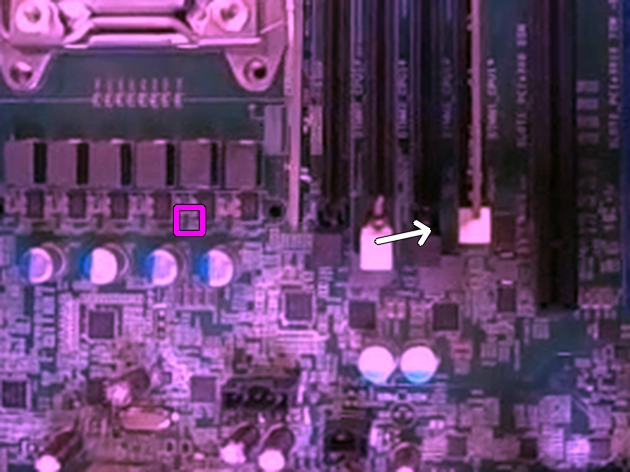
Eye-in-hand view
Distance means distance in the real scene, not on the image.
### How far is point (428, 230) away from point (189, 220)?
~5.8 cm

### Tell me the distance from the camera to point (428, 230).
~19.5 cm

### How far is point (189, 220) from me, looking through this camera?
~22.1 cm

